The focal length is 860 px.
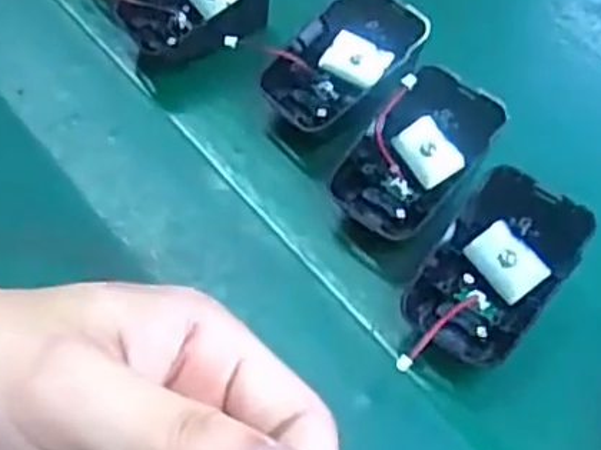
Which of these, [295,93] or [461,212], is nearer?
[461,212]

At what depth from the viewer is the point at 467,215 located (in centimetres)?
32.4

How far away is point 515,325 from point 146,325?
6.07 inches

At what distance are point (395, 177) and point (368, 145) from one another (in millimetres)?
17

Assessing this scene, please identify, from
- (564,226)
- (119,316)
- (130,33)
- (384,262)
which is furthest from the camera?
(130,33)

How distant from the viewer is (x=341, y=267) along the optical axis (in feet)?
1.154

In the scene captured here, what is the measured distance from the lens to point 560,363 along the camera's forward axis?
33.3 cm

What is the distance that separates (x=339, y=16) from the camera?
375 millimetres

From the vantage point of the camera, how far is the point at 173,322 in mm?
207

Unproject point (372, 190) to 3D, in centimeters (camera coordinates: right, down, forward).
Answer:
(2.9, -1.4, 34.9)

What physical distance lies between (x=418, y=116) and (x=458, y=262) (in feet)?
0.210

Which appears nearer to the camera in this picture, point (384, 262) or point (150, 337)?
point (150, 337)

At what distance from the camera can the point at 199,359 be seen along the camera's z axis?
20.5cm

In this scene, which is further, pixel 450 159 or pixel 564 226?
pixel 450 159

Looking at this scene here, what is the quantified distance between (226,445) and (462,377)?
0.161 m

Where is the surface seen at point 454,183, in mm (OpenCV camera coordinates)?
(60, -16, 335)

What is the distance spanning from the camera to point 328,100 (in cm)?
37.0

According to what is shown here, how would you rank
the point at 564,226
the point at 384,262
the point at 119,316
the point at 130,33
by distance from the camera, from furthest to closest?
the point at 130,33, the point at 384,262, the point at 564,226, the point at 119,316

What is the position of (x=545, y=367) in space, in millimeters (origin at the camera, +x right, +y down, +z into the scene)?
(93, 54, 329)

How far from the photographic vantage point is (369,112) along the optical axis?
35.1cm

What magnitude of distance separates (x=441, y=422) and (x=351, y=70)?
0.155 metres

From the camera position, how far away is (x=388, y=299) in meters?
0.338
